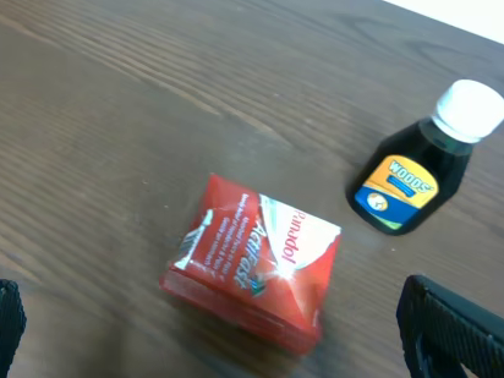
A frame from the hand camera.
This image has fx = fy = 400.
To be centred horizontally in the shot, must the dark bottle move to the right or to the left? Format: JSON
=> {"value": "left"}
Compared with 20 millimeters, is the dark bottle wider? Format: JSON
=> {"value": true}
If the red box at (248,272) were picked up and set down at the dark bottle, which way would it have moved across the image: left or right? Format: JSON
=> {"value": "right"}
Which vertical direction in the image is the red box at (248,272) from the dark bottle? Answer up or down. Format: JSON
=> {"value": "down"}
The gripper's maximum opening is 200 millimeters. Is the red box at (248,272) too wide to go between the fingers? Format: JSON
=> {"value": false}
